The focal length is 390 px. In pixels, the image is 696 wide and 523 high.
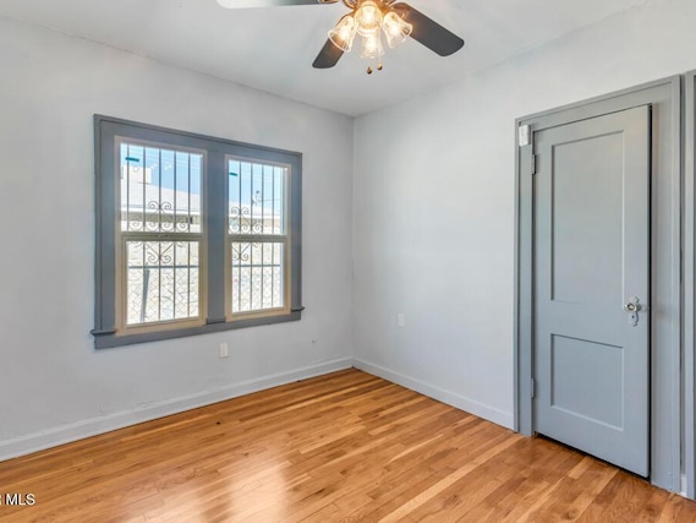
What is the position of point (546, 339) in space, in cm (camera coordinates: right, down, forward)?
(134, 53, 266)

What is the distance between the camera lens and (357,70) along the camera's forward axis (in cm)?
304

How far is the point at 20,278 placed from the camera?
238 centimetres

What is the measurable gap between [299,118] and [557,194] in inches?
93.4

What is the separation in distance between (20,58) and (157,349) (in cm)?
211

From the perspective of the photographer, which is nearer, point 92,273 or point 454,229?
point 92,273

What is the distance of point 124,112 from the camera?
108 inches

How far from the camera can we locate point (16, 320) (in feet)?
7.79

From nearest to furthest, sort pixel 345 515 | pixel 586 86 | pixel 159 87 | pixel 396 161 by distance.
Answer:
pixel 345 515, pixel 586 86, pixel 159 87, pixel 396 161

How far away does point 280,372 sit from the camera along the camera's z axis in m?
3.65

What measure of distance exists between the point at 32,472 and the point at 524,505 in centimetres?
274

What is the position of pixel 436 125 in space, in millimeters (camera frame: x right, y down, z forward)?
(758, -1173, 3363)

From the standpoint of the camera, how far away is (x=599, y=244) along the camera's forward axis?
2395 millimetres

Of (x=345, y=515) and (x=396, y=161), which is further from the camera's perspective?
(x=396, y=161)

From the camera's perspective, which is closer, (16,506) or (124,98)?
(16,506)

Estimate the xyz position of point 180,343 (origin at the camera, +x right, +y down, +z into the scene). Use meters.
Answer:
(-1.34, 0.65, 3.06)

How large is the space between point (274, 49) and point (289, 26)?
32cm

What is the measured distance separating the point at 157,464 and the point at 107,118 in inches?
90.9

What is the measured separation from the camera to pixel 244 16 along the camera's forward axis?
2325 millimetres

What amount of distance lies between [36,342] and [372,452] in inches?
89.4

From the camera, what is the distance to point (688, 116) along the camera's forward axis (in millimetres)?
2059

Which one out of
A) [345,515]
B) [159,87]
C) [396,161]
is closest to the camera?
[345,515]

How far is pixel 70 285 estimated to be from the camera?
8.41 feet
